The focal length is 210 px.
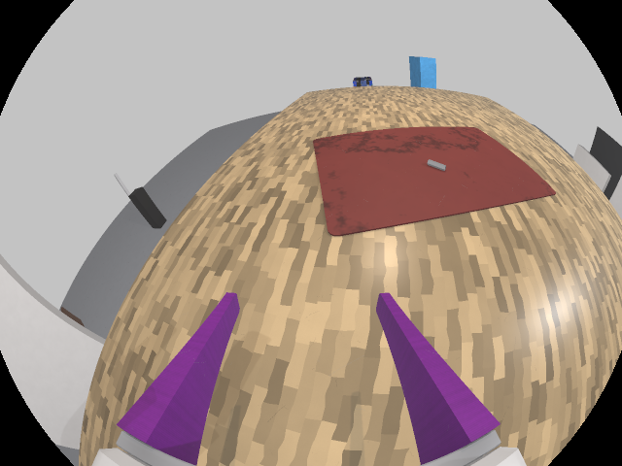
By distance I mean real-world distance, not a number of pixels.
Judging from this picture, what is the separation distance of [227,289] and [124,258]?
2.610 meters

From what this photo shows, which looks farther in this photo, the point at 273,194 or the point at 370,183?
the point at 273,194

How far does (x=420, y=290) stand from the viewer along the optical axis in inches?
6.35

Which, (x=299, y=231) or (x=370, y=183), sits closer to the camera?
(x=299, y=231)

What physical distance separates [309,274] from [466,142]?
1.394ft

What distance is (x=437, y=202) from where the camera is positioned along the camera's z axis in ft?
0.739

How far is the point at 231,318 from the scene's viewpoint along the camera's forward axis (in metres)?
0.092

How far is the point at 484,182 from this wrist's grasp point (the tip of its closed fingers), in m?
0.320

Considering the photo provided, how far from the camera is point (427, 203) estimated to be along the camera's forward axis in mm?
228

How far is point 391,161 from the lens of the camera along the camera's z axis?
306mm

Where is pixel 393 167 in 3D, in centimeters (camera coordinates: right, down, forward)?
(12.8, -10.2, 29.3)

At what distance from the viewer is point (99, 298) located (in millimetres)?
1370

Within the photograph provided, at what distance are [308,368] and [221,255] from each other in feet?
0.554

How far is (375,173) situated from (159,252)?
363 mm

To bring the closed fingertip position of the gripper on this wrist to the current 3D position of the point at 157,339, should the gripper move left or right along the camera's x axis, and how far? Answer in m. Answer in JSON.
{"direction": "left", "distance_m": 0.174}

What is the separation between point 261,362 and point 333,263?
11.5cm

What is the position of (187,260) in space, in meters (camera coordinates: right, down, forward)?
(-0.170, 0.038, 0.247)

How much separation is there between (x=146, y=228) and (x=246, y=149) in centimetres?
246.5

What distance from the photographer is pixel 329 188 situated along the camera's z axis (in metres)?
0.283

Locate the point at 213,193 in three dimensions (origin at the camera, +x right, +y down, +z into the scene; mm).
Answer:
(-184, -74, 355)

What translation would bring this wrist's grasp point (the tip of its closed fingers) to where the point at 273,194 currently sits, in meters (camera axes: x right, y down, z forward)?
(-0.055, -0.095, 0.201)

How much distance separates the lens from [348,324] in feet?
0.515

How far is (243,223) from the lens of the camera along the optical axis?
0.273 metres
